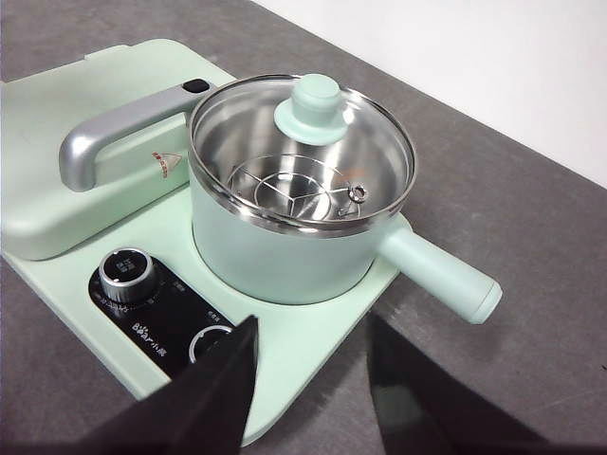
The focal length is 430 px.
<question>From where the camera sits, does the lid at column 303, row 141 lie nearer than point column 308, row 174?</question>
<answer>Yes.</answer>
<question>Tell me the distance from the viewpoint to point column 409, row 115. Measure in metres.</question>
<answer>0.625 m.</answer>
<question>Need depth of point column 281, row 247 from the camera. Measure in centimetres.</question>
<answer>26.1 cm.</answer>
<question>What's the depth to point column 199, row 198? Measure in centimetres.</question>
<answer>27.9 cm.</answer>
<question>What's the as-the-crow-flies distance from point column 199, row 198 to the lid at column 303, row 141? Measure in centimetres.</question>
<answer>7.7 cm.</answer>
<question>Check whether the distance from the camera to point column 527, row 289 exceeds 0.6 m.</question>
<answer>No.</answer>
